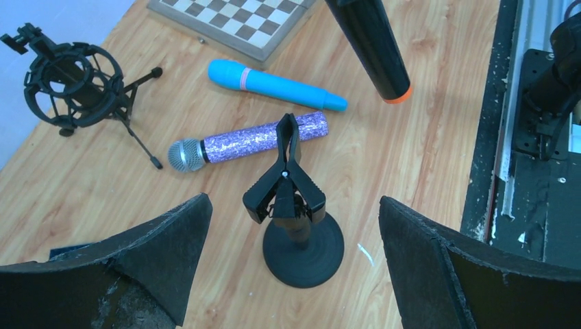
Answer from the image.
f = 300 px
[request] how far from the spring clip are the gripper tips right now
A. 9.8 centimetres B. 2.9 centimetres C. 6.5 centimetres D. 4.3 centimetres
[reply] D.
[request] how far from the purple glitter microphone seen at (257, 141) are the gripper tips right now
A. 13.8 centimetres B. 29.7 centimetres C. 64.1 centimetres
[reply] B.
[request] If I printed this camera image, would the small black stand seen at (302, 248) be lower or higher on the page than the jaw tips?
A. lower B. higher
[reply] A.
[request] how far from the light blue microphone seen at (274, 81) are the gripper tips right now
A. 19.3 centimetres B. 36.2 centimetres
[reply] B.
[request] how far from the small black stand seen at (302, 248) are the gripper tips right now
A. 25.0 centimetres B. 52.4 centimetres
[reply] A.
